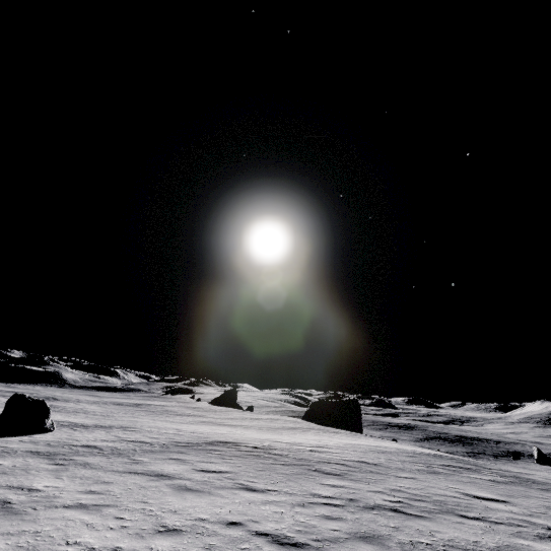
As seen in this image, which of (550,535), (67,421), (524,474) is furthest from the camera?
(67,421)

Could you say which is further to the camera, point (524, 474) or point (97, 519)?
point (524, 474)

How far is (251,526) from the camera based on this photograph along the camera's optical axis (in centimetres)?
641

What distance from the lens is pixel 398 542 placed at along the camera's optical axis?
20.8 ft

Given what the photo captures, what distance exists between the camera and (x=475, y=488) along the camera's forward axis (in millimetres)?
12890

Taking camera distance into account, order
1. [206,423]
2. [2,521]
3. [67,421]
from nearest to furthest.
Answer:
[2,521] → [67,421] → [206,423]

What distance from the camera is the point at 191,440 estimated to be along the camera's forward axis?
19935mm

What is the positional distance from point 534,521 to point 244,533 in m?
8.76

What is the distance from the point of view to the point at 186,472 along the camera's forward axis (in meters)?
10.7

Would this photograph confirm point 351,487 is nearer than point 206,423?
Yes

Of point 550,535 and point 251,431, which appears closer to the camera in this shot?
point 550,535

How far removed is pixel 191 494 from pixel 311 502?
3131 millimetres

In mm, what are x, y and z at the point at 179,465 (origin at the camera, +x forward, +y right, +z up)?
(11770, -3608, -7241)

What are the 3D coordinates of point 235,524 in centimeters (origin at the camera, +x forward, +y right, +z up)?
(643, -82, -518)

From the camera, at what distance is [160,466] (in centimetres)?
1137

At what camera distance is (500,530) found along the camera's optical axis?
25.8 feet

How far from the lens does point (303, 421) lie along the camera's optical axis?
59.8 m

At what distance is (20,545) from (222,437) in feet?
64.5

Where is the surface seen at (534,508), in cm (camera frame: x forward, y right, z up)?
(1075, 872, -803)

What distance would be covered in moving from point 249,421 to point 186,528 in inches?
1775

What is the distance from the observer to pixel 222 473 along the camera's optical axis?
10.9 m

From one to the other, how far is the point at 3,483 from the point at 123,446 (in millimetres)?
8524

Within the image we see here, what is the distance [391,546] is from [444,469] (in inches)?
556
